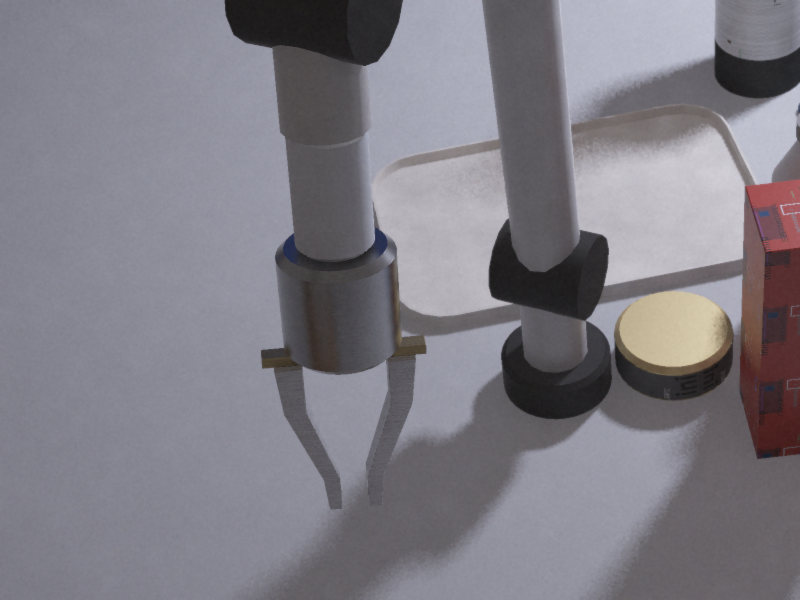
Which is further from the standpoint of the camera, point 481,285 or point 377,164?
point 377,164

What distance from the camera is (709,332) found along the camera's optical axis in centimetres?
126.7

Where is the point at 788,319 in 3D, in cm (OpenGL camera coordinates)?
(24.8, -1.2, -113.0)

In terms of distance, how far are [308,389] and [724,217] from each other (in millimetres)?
360

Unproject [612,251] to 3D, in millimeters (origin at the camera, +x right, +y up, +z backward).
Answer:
(167, 38, -1387)

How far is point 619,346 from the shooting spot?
1271 millimetres

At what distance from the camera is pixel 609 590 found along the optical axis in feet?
3.797

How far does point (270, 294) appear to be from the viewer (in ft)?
4.594

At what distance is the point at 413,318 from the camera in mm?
1358

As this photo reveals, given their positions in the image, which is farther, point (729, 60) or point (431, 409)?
point (729, 60)

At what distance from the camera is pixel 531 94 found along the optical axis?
1.077 meters

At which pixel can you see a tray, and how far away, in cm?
(625, 195), 143.3 cm

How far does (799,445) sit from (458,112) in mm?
475

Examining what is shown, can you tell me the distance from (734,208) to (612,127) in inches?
5.71

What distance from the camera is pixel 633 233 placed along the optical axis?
139.9 centimetres

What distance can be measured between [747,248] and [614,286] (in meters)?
0.204

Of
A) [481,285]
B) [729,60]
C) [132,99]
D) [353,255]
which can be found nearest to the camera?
[353,255]

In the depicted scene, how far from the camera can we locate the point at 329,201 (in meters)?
0.875
